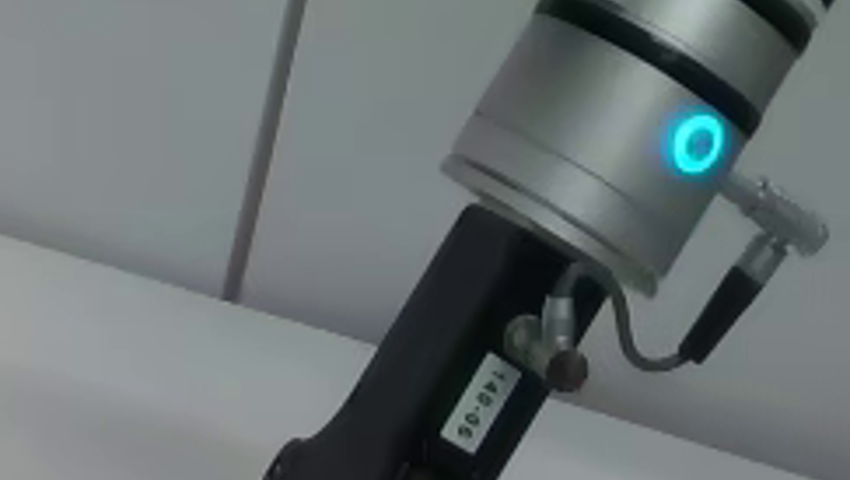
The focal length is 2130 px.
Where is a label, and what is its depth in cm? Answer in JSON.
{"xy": [480, 404], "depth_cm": 45.9}
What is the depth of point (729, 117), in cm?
45.9
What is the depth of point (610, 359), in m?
0.798
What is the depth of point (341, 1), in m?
0.794
